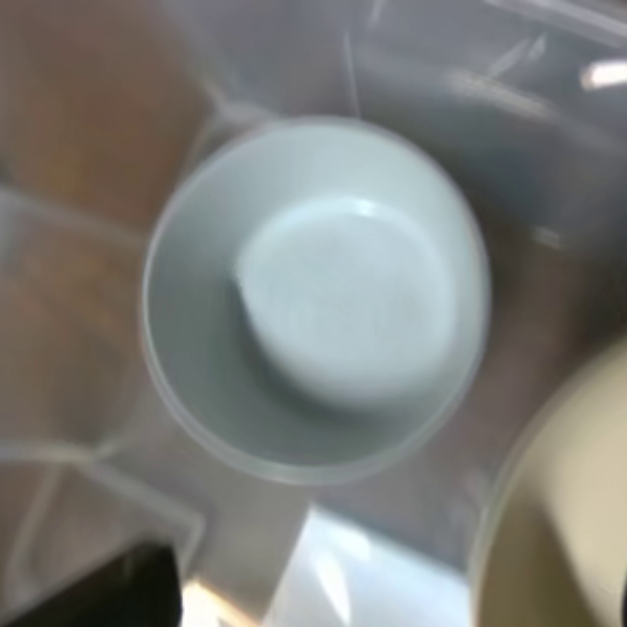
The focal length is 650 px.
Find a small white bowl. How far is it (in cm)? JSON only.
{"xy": [315, 289], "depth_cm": 27.8}
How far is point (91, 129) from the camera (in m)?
0.24
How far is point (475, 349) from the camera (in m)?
0.23
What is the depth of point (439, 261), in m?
0.26
